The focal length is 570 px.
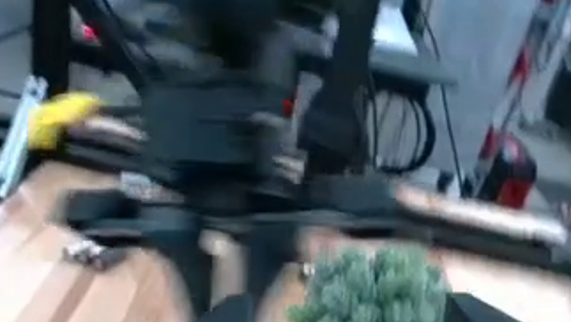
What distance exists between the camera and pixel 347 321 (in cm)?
40.5

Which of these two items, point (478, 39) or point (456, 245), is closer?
point (456, 245)

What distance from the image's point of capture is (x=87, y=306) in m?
0.518

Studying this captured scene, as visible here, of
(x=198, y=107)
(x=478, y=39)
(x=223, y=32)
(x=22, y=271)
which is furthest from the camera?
(x=478, y=39)

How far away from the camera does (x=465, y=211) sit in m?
0.875

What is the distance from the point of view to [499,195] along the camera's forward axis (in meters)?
2.683

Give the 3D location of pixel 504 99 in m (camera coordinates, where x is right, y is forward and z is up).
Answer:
(0.938, 2.484, 0.256)

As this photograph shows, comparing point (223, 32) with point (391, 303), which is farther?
point (391, 303)

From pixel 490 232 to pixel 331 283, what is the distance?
479 mm

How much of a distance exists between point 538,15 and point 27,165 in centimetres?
216.6

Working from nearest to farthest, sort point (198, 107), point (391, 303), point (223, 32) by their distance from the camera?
point (198, 107), point (223, 32), point (391, 303)

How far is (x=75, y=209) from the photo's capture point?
1.020 ft

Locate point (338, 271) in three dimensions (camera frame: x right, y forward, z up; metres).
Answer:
(0.042, 0.443, -0.087)

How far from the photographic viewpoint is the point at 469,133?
8.237ft

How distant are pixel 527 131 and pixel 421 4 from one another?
362.9cm

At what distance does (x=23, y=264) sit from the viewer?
21.82 inches

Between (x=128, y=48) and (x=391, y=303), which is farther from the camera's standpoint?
(x=128, y=48)

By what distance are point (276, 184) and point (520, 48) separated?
7.581 feet

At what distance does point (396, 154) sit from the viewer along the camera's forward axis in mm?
1637

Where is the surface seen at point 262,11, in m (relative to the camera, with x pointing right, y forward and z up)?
(-0.011, 0.285, 0.071)

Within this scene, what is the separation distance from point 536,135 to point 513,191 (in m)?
2.209

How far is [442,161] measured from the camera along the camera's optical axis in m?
2.570

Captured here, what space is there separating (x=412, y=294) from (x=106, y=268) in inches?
12.65
